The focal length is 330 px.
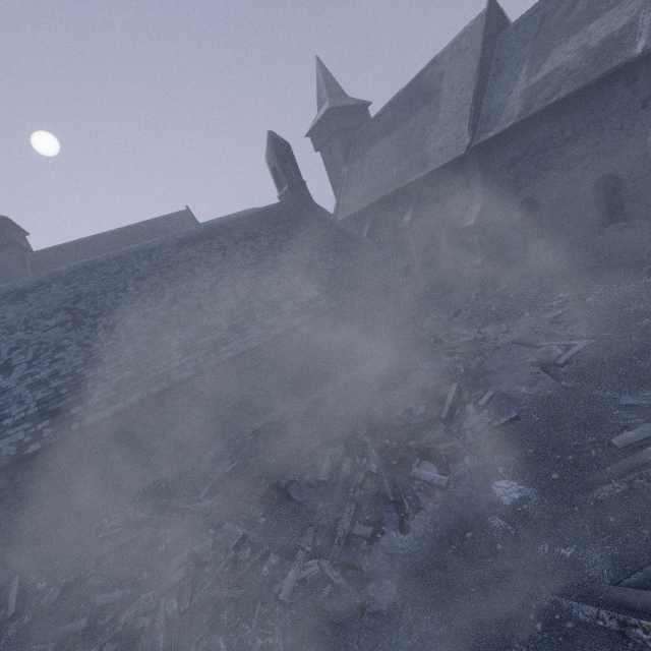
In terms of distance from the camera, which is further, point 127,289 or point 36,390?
point 127,289

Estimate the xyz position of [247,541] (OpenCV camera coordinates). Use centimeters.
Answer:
(-165, 459, 691)

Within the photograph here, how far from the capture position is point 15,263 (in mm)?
23078

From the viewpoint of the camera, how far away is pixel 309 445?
9.13 metres

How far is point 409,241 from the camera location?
64.2ft

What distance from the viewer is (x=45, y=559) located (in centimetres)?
931

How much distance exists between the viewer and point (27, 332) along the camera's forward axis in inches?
513

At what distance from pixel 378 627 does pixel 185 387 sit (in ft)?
31.8

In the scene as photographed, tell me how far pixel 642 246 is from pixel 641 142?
3562mm

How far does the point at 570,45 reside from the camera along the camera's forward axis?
1221cm

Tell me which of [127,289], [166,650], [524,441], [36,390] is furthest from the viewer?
[127,289]

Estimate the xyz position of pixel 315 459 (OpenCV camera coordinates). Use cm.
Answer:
(-25, 353, 859)

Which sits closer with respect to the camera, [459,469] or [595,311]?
[459,469]

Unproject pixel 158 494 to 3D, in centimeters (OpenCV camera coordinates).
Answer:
(-504, 511, 981)

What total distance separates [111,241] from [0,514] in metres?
22.2

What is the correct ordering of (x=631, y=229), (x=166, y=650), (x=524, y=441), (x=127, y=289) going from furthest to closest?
(x=127, y=289)
(x=631, y=229)
(x=524, y=441)
(x=166, y=650)

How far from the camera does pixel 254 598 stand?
18.4ft

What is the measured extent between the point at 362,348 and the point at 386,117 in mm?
17502

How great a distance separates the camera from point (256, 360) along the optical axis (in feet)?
43.5

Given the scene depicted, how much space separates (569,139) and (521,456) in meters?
12.8

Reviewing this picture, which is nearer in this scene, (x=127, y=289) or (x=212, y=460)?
(x=212, y=460)

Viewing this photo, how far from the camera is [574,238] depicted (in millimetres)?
13680

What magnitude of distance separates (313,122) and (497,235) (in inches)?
786
